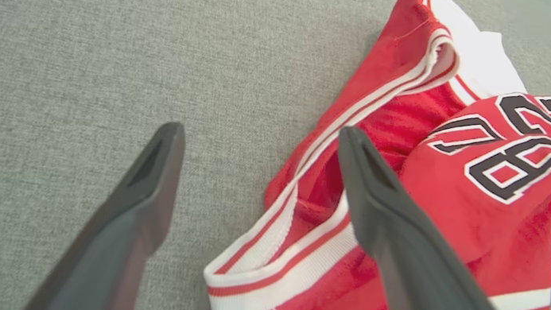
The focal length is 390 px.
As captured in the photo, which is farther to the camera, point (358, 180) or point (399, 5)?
point (399, 5)

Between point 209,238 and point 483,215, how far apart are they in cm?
12.3

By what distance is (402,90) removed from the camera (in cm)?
19.3

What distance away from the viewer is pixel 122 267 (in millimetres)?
68

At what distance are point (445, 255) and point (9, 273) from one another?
0.142 metres

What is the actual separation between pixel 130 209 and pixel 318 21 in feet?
0.703

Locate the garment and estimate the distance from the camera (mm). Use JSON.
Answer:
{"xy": [496, 195], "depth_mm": 188}

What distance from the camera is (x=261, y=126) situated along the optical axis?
20.0 centimetres

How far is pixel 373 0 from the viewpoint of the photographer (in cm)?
29.6

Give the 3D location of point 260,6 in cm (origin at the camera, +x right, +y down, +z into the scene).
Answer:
(-0.9, -9.4, 23.9)

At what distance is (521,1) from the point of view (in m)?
0.444

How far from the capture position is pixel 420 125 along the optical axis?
0.239m

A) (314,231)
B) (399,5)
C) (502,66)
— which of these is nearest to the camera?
(314,231)

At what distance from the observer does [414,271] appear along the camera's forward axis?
71 millimetres

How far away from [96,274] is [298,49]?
0.642 ft

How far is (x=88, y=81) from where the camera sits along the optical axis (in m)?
0.172

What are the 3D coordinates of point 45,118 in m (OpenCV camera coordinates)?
(-0.098, -0.015, 0.158)

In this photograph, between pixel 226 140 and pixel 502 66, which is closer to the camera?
pixel 226 140
